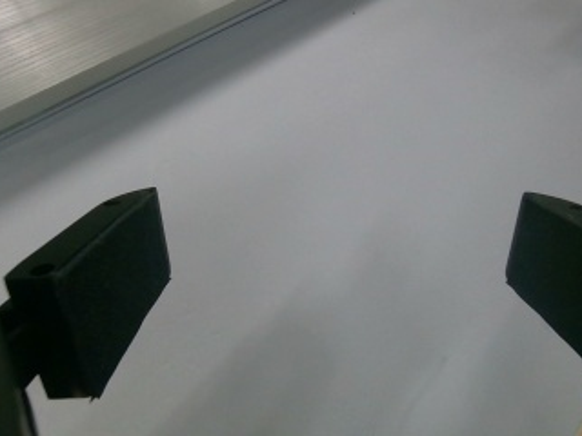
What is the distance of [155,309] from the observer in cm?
14.9

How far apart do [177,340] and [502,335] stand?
0.119m

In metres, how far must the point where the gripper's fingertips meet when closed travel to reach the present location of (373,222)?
0.063

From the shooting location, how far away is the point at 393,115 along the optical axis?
0.687ft

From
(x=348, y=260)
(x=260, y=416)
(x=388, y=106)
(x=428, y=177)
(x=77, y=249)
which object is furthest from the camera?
(x=388, y=106)

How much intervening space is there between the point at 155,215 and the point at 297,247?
7.6cm

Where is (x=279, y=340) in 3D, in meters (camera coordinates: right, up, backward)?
(-0.004, -0.044, -0.142)

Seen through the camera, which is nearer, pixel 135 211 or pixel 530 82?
pixel 135 211

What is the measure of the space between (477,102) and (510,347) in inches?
5.42

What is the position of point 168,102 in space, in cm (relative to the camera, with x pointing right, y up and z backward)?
(-6.6, 6.2, -21.6)

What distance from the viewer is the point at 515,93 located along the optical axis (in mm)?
219

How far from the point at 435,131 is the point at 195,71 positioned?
5.51 inches

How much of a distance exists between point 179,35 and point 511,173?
199mm

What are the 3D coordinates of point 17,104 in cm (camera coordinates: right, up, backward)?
(-13.2, 5.5, -19.5)

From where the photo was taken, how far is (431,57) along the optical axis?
239 mm

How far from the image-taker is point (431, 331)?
0.143 m

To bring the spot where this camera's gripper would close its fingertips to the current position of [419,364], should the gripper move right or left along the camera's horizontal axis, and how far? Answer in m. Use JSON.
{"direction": "right", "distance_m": 0.029}

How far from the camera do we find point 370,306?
0.149 m

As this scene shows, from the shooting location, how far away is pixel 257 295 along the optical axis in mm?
152

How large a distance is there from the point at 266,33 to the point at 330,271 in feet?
0.565

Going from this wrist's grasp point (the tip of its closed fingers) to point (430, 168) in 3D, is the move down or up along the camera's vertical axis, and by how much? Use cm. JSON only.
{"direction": "up", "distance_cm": 3.1}

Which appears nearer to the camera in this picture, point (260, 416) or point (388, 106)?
point (260, 416)

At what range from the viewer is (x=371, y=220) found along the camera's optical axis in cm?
17.2

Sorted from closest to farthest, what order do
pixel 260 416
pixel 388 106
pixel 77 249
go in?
pixel 77 249, pixel 260 416, pixel 388 106

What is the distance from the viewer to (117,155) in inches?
7.64

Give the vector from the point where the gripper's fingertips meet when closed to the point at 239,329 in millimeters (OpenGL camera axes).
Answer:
(-35, -34, -33)

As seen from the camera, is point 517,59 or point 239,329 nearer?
point 239,329
